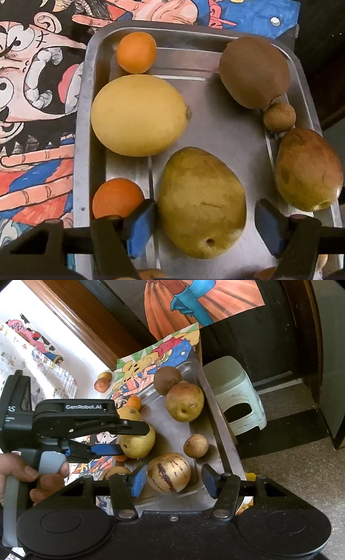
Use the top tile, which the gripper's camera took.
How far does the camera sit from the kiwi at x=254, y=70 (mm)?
about 203 millimetres

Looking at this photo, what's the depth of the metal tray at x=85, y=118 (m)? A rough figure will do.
about 0.19 metres

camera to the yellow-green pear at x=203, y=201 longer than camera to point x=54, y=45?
no

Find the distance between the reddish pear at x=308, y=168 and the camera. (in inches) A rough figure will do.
about 7 inches

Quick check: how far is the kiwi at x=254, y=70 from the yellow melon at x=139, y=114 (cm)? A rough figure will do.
about 10 centimetres

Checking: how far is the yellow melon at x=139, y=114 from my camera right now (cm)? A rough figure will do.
about 16 centimetres

